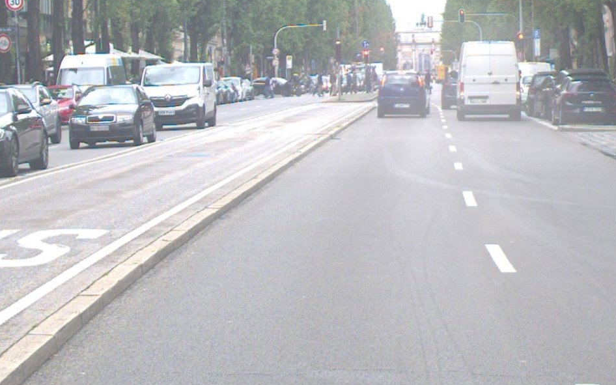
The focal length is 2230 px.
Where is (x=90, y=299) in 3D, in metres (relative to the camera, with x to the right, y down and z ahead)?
(-1.39, 0.68, 14.28)

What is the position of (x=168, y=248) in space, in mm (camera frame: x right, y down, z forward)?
(-1135, 455, 18193)

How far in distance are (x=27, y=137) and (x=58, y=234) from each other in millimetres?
15775

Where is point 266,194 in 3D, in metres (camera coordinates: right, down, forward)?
(-0.52, 0.03, 27.50)

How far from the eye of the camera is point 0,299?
14.3 m

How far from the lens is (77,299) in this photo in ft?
46.6

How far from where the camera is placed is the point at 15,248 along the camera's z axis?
18350mm

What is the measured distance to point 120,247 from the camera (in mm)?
18131

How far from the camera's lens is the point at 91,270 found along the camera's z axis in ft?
53.2

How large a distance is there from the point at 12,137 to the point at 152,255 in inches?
706

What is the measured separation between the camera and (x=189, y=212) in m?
22.8

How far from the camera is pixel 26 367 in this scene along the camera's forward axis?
1098 cm

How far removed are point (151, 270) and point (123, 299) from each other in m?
1.69

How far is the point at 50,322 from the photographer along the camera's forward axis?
12.8 metres

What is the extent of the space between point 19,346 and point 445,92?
210 feet

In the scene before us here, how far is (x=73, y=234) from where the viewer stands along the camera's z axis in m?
20.0
